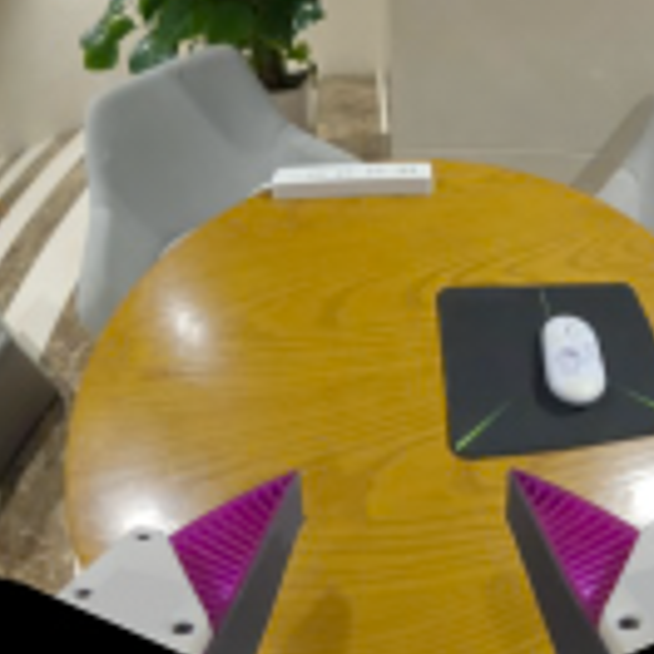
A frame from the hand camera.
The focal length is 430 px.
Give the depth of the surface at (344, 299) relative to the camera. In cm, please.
Approximately 49cm.
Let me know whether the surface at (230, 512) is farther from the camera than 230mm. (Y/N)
N
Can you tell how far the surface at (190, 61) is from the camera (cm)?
Roughly 98cm.
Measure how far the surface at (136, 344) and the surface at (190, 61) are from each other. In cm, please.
Close to 89cm.
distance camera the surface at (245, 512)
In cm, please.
13cm from the camera.
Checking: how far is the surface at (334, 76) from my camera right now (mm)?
I'd say 3069mm.
